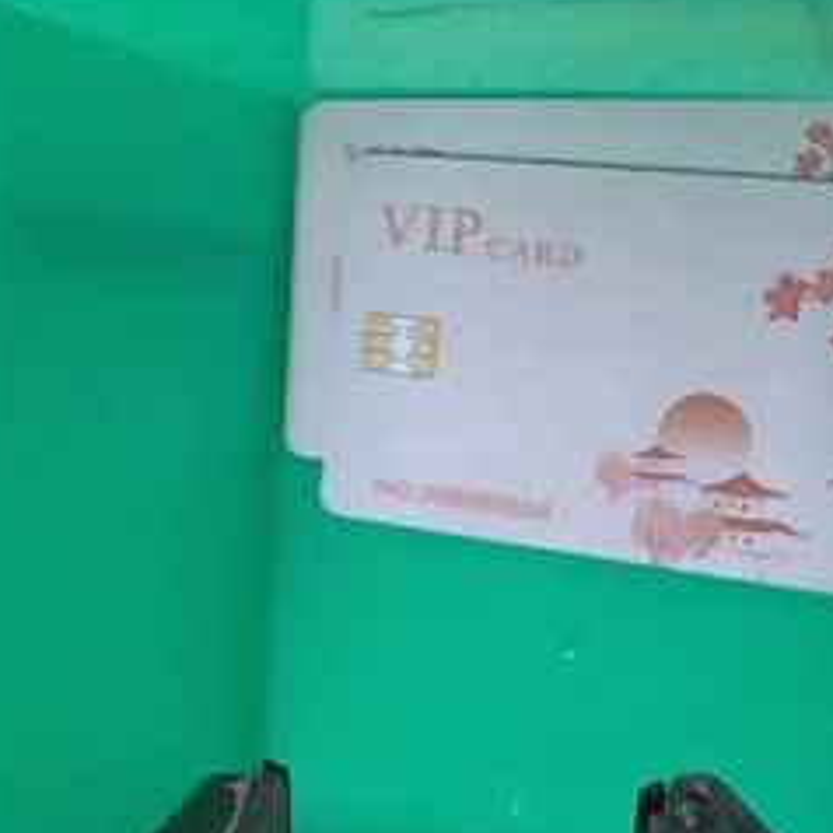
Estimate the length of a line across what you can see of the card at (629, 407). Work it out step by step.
Real size ~ 5.4 cm
Opposite edges: (613, 557), (654, 174)
Size in the image = sqrt((654 - 613)**2 + (557 - 174)**2) = 385 px
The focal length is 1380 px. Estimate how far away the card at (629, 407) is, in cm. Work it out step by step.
Distance from the camera = focal length * real size / size in the image = 1380 * 5.4 / 385 = 19.4 cm
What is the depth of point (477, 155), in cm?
19.9
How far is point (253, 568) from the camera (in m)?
0.21
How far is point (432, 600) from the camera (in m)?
0.21
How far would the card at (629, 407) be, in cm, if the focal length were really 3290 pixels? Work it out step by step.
Distance from the camera = focal length * real size / size in the image = 3290 * 5.4 / 385 = 46.1 cm
